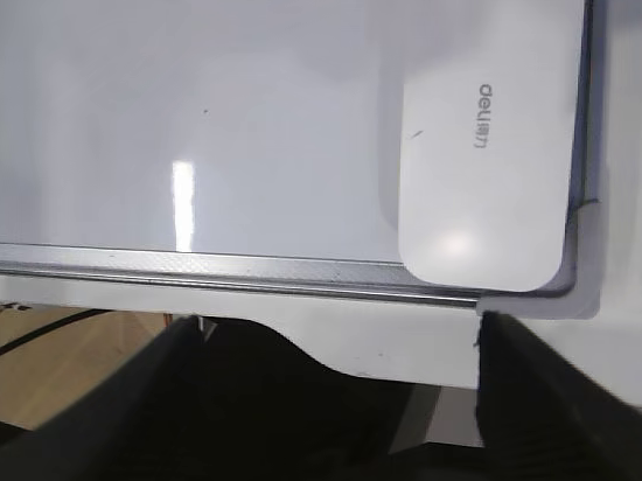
<question>Locate a white eraser with one point.</question>
<answer>(489,136)</answer>
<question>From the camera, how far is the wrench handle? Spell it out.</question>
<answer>no wrench handle in this image</answer>
